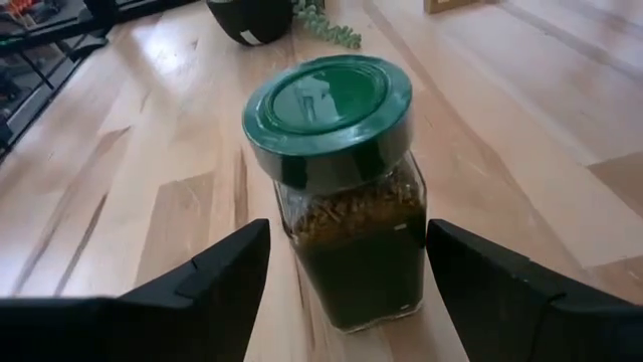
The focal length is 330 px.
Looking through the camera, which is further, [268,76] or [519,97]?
[268,76]

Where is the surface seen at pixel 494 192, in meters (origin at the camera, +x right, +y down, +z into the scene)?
(0.092, 0.006, 0.171)

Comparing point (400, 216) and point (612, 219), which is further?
point (612, 219)

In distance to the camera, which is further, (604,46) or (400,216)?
(604,46)

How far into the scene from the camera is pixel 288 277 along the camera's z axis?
163 millimetres

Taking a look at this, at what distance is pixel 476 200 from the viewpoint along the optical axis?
17.0 centimetres

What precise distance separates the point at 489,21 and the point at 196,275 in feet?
1.14

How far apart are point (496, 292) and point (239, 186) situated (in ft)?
0.58

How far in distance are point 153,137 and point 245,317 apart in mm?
256

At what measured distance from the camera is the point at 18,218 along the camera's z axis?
248mm

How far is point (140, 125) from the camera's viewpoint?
0.31m

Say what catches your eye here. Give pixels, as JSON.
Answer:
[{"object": "green-capped jar", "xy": [347, 191]}]

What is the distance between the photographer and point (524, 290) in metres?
0.06

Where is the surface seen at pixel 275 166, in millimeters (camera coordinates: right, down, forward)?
(-11, -3, 77)

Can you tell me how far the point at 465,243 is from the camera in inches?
3.27

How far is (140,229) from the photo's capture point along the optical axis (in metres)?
0.21

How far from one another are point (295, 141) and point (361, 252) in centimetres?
4.2

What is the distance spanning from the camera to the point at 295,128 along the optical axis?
76 millimetres
